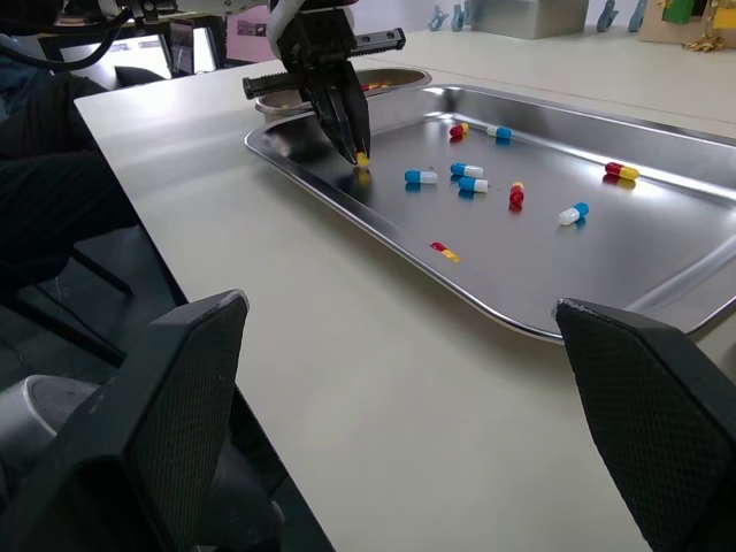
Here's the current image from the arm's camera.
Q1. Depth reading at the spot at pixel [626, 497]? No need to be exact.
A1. ~8 cm.

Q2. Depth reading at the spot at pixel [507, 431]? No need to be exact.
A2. ~14 cm.

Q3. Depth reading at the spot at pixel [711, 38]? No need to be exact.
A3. ~52 cm.

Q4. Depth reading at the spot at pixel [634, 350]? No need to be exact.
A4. ~7 cm.

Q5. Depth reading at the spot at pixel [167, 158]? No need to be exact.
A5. ~39 cm.

